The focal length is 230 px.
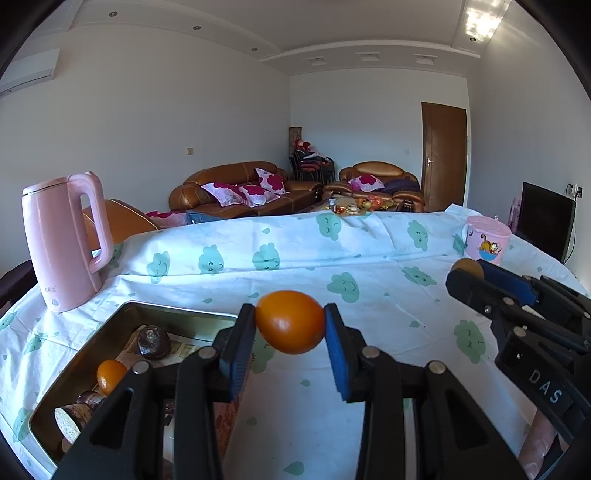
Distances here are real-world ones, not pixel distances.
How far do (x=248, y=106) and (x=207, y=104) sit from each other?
0.852m

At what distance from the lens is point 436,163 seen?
3.180 m

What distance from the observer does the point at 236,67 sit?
2539 millimetres

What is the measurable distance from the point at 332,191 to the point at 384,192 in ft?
2.587

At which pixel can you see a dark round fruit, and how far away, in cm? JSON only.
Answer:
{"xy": [153, 342], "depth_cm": 18.2}

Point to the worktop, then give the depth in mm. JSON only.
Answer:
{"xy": [295, 269], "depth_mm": 350}

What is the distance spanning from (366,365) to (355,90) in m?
4.644

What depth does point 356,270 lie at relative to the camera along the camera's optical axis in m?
0.341

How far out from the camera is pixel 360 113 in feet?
11.358

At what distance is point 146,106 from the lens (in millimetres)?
1662

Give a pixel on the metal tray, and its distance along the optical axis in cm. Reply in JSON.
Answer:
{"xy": [110, 332], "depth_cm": 17.1}

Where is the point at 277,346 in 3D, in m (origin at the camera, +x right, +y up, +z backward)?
(-0.006, -0.047, -0.107)

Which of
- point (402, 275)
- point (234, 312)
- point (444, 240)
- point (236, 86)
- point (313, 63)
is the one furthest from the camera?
point (313, 63)

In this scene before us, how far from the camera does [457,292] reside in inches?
4.32

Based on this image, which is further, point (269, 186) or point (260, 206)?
point (269, 186)

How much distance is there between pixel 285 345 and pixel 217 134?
3.170 metres

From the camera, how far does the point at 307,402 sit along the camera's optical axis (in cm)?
15.2

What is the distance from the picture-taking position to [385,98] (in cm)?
312.7

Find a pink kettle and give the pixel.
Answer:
[65,243]

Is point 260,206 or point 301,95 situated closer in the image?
point 260,206

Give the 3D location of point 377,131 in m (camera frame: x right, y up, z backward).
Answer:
(1.604, 2.201, -3.447)
